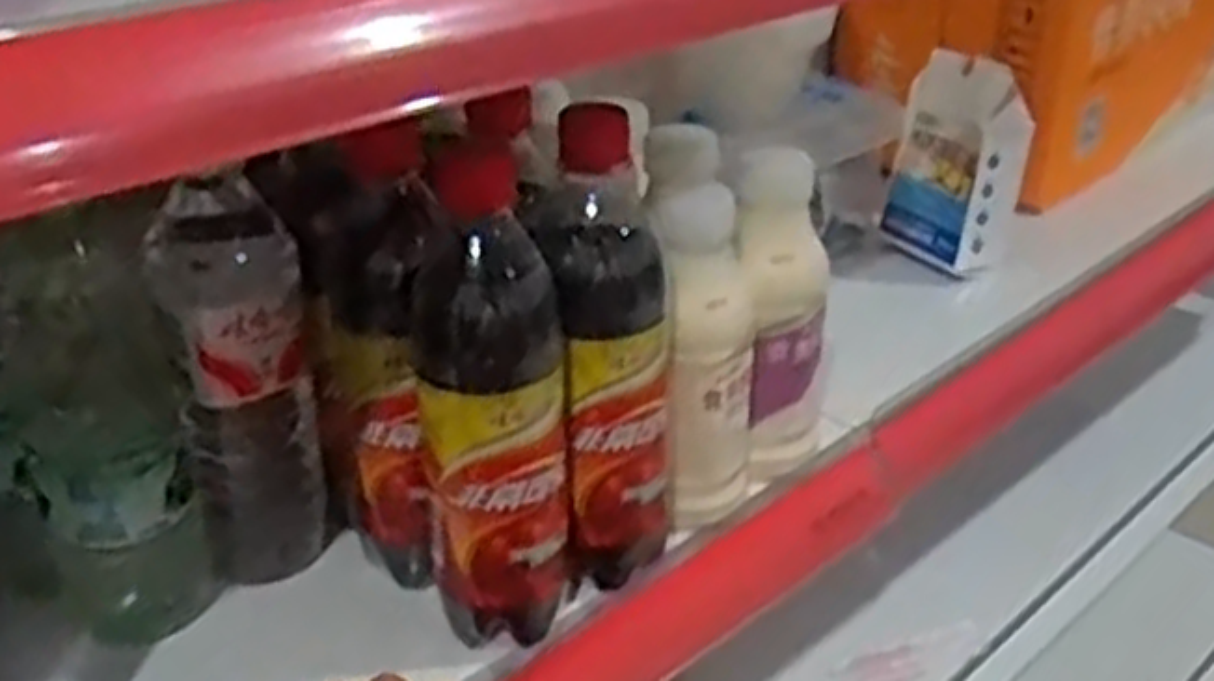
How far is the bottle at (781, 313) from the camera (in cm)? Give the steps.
Edges: (774, 145), (794, 469)
True size ≈ 16.3 cm
Size in the image = √((794 - 774)² + (469 - 145)²) = 325 px
Focal length ≈ 1290 px
Depth = focal length × true size / size in the image = 1290 × 16.3 / 325 = 64.7 cm
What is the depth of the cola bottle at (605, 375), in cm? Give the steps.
Edges: (570, 102), (625, 584)
True size ≈ 22.1 cm
Size in the image = √((625 - 570)² + (584 - 102)²) = 485 px
Depth = focal length × true size / size in the image = 1290 × 22.1 / 485 = 58.8 cm
